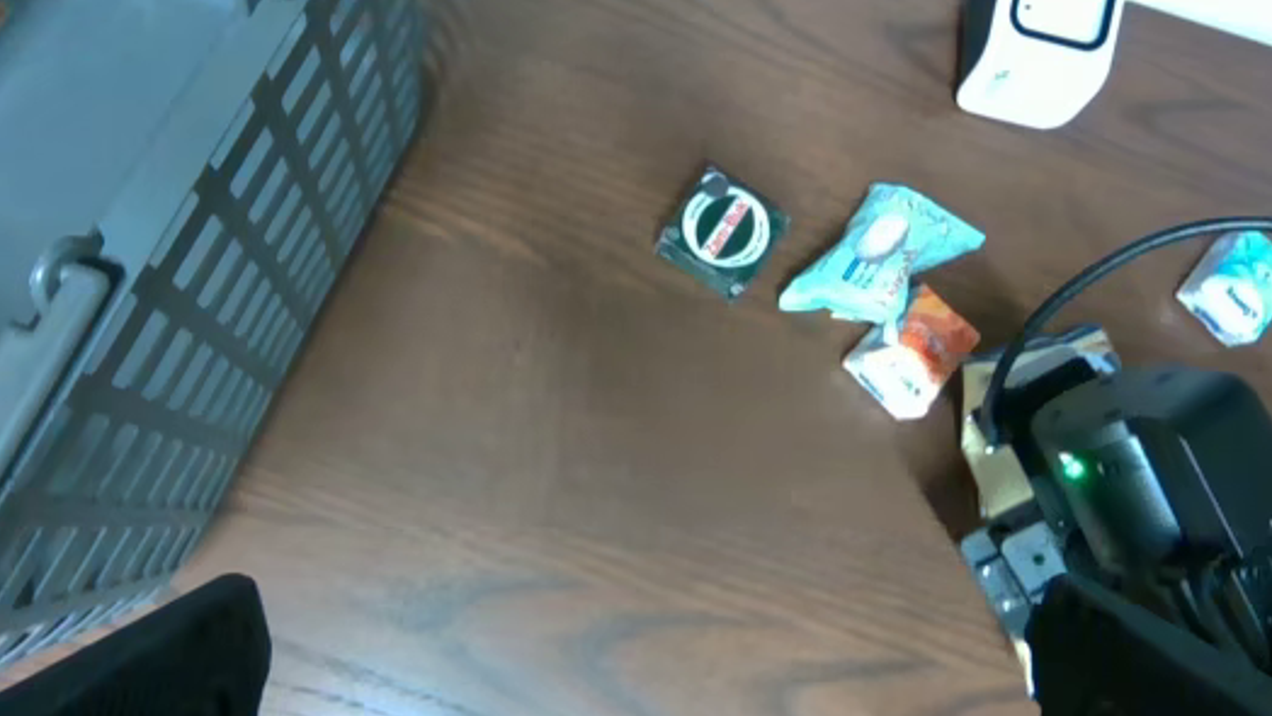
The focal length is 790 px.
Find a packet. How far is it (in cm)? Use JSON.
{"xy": [909, 236], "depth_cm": 49.4}
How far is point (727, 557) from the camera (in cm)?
46.9
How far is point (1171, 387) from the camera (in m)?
0.267
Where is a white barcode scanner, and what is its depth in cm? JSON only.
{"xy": [1042, 6], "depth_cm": 51.4}
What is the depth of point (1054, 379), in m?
0.364
